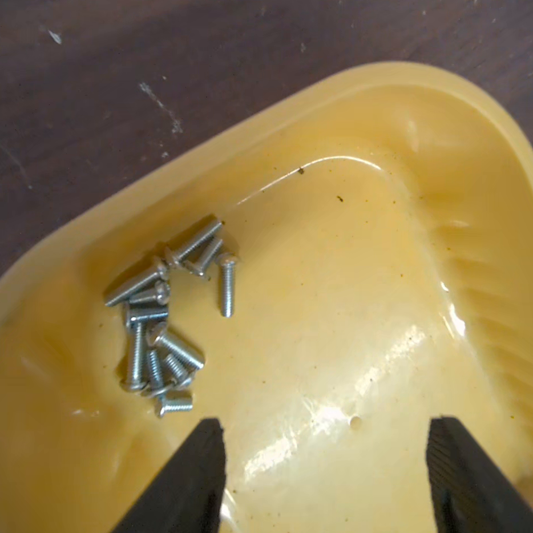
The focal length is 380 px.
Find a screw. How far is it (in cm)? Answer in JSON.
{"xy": [160, 337], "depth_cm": 14.7}
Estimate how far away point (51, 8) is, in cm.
13.6
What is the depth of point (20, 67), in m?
0.135
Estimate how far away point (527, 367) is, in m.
0.166
